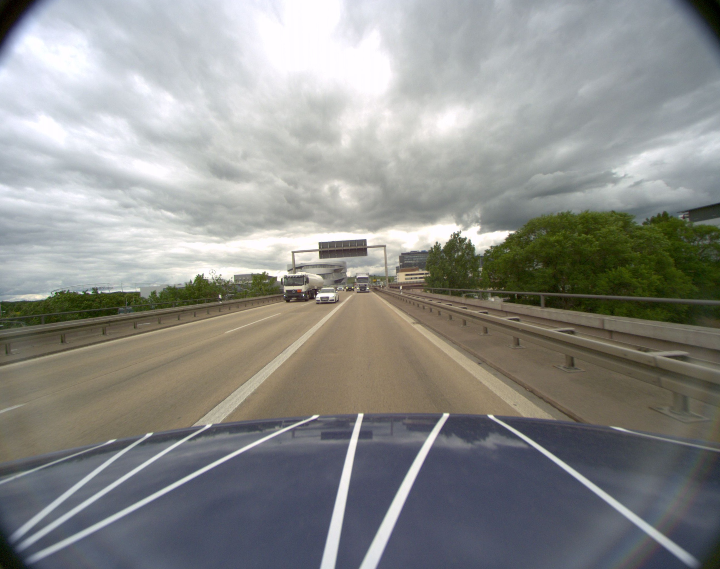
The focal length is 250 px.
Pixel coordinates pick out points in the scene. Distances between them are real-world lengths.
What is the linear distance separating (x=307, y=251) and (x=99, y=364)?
35.9 m

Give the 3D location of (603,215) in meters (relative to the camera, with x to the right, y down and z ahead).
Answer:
(35.31, -10.42, 36.88)

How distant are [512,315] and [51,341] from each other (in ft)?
49.9

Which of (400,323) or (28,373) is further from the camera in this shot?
(400,323)

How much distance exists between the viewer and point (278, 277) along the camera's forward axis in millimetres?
34283

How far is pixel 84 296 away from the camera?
37420 mm

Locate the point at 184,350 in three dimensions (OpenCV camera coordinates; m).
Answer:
(-5.29, 1.89, 7.54)

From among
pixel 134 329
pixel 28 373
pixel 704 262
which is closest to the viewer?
pixel 28 373

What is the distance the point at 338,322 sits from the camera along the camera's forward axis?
11816mm

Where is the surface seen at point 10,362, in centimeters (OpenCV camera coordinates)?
(-967, 206, 698)

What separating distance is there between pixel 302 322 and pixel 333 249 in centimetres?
3040

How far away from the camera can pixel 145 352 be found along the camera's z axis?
7.61m

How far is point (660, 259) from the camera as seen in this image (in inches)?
1387

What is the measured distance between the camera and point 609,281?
1323 inches

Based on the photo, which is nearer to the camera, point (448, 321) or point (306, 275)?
point (448, 321)

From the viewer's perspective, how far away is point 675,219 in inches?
1698

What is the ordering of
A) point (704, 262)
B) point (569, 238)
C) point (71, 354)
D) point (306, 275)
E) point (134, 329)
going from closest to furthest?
point (71, 354)
point (134, 329)
point (306, 275)
point (569, 238)
point (704, 262)

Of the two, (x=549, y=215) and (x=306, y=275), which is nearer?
(x=306, y=275)

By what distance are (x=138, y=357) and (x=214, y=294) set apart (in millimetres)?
30908

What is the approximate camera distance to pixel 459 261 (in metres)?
37.7

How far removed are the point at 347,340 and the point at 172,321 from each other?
39.9 ft

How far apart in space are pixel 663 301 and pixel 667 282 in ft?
12.0

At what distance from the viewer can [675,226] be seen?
42.9 m
